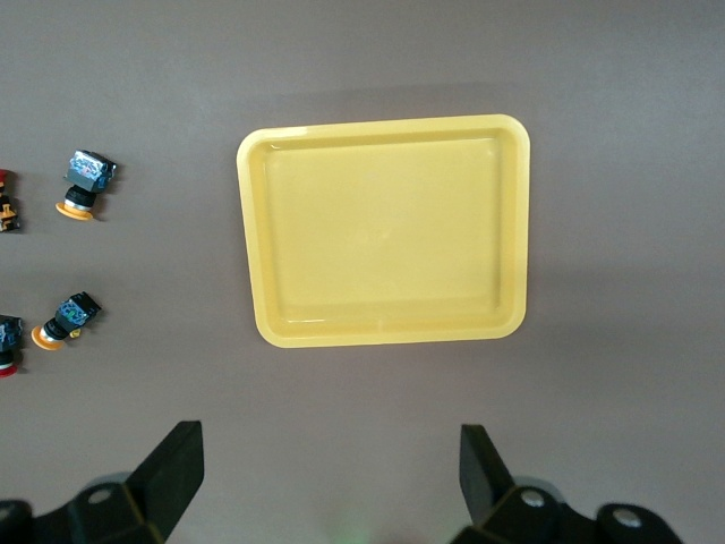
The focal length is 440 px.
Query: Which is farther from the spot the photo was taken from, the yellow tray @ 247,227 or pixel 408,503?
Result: pixel 408,503
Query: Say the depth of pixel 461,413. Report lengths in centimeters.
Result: 59.9 centimeters
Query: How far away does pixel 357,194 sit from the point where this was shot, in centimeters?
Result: 53.5 centimeters
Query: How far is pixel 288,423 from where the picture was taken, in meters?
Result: 0.612 meters
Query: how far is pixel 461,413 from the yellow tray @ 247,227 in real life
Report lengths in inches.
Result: 14.8 inches
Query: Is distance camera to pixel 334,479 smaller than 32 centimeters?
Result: no
